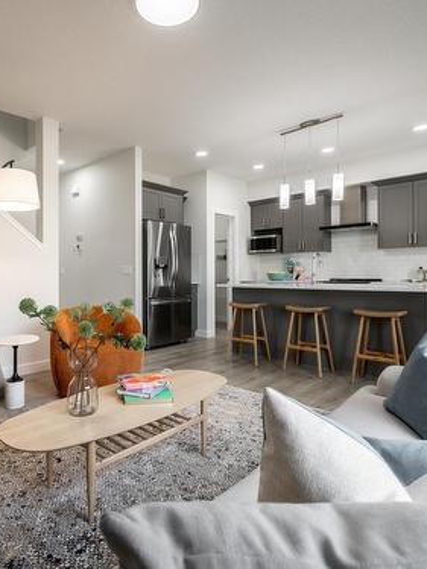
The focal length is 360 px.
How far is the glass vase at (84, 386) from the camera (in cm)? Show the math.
Edge pixels: (82, 348), (82, 417)
True size ≈ 34.2 cm
Apparent size = 417 - 348 = 69 px
Distance = focal length × true size / apparent size = 360 × 34.2 / 69 = 178.4 cm
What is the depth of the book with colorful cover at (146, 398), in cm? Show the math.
Edge pixels: (120, 397), (173, 395)
True size ≈ 27.8 cm
Apparent size = √((173 - 120)² + (397 - 395)²) = 53 px
Distance = focal length × true size / apparent size = 360 × 27.8 / 53 = 188.8 cm
